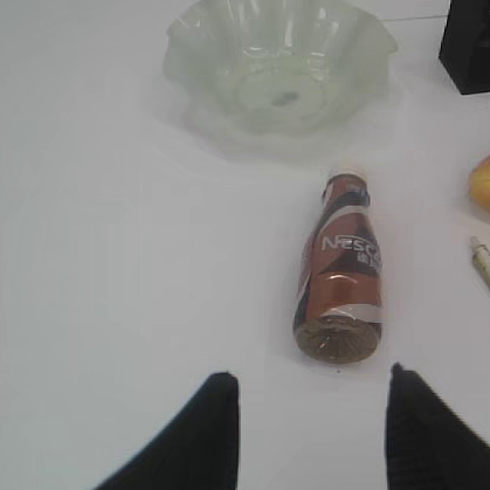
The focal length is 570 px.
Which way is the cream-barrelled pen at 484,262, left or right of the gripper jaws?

Aligning the TCP with the cream-barrelled pen at 484,262 requires a shift to the right.

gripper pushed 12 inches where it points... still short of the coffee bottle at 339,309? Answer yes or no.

No

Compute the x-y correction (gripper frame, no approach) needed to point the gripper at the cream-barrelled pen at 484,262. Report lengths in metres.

In the tool frame, pointing the fingers straight at the cream-barrelled pen at 484,262 calls for a shift of 0.136 metres right and 0.087 metres down.

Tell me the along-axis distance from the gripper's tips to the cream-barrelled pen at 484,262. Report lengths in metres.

The cream-barrelled pen at 484,262 lies ahead of the gripper tips, along the gripper axis, by 0.314 metres.

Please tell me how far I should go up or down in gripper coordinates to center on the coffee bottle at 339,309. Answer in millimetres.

The up/down move of the end effector in its own frame that lines it up with the coffee bottle at 339,309 is 82 millimetres down.

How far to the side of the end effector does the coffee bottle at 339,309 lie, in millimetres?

Measured left/right from the fingertips, the coffee bottle at 339,309 sits 19 millimetres right.

